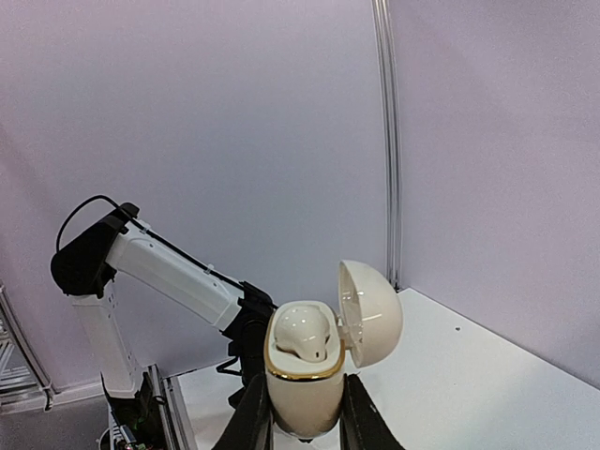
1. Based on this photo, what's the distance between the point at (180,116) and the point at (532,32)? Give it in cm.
71.3 centimetres
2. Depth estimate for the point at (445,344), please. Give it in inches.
26.0 inches
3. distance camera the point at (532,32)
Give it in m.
0.418 metres
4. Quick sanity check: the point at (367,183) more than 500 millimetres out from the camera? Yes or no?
yes
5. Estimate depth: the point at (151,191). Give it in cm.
59.5 centimetres
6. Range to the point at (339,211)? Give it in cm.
82.5 centimetres
